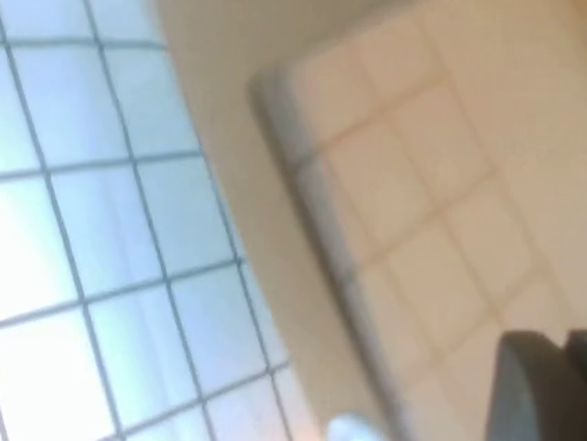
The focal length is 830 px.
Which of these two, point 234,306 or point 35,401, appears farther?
point 234,306

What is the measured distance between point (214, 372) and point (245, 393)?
1.8cm

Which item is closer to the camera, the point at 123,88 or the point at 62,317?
the point at 62,317

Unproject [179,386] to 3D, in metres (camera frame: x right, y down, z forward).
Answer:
(-0.043, 0.064, 0.316)

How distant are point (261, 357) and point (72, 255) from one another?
0.315ft

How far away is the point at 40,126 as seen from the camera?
0.304 m

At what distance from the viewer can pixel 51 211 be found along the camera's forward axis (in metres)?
0.298

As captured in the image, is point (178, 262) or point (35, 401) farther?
point (178, 262)

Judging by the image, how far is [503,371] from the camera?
4.35 inches

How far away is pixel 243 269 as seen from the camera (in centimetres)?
35.5

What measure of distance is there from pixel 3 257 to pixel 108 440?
0.241 feet

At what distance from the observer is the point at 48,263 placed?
0.291 meters

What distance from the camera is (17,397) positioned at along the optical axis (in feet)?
0.880

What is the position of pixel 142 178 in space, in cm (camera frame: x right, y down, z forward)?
(-6.0, -1.7, 32.9)

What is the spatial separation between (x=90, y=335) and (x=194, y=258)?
0.061 meters

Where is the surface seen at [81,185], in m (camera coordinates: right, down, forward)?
(-0.080, -0.013, 0.310)

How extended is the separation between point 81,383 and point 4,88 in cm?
11.0

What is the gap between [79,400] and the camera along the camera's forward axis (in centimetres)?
28.3

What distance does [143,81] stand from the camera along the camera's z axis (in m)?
0.347

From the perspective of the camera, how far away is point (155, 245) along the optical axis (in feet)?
1.066
